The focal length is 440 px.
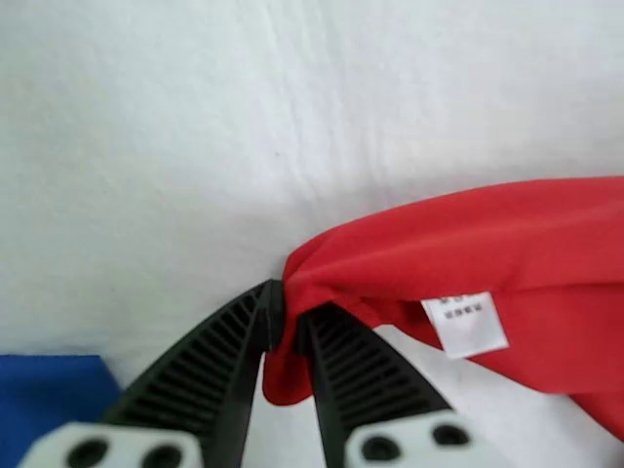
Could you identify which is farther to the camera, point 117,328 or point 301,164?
point 117,328

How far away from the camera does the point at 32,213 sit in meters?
0.152

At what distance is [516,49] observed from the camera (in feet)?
0.398

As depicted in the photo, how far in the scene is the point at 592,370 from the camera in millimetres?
136

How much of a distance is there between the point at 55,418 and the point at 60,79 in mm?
119

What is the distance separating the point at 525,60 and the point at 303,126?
0.064 meters

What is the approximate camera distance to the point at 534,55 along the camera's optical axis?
0.121 m

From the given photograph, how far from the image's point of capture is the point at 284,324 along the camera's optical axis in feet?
0.421

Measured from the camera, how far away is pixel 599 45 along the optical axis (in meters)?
0.119

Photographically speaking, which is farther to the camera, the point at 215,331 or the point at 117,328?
the point at 117,328

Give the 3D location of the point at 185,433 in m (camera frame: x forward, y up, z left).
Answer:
(0.080, -0.036, 0.023)

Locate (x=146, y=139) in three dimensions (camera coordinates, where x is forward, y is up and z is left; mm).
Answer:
(140, 30, 52)

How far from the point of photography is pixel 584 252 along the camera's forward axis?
0.125 meters

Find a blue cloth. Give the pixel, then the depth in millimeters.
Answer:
(49, 381), 160 millimeters

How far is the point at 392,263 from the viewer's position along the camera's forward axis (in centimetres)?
12.3

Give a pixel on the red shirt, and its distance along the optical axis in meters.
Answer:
(487,235), 0.123 meters

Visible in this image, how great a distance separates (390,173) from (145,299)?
9.5 centimetres
